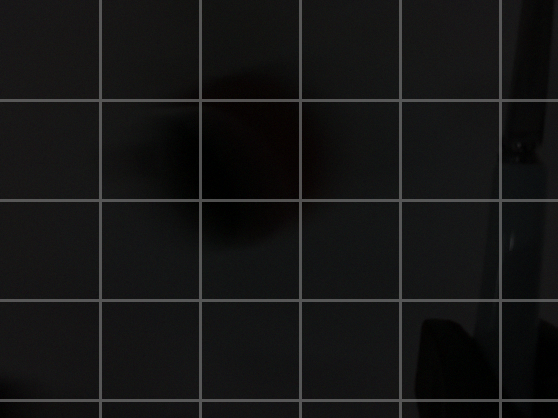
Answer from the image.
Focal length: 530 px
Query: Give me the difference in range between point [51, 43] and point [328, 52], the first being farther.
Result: about 7.4 cm
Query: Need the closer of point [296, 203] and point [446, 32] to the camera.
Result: point [446, 32]
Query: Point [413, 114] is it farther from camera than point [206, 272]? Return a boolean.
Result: false
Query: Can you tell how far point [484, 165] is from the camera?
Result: about 28.2 cm
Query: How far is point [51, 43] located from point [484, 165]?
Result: about 29.1 cm
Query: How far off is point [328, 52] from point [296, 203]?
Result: about 8.6 cm
